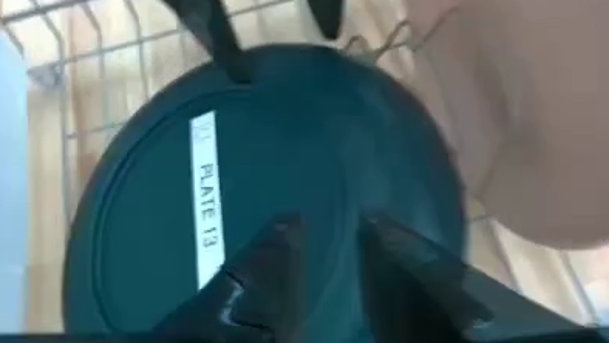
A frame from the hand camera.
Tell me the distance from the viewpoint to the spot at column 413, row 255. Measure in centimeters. 8.1 cm
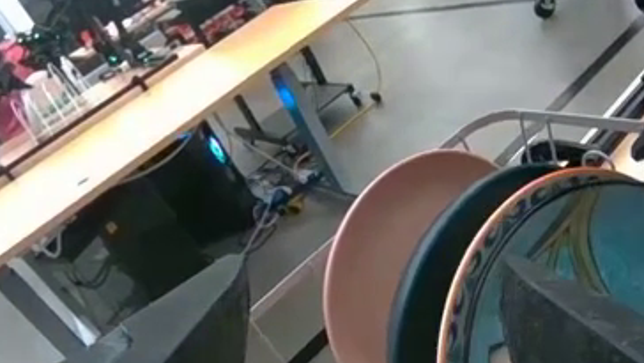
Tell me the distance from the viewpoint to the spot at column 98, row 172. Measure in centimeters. 167.9 cm
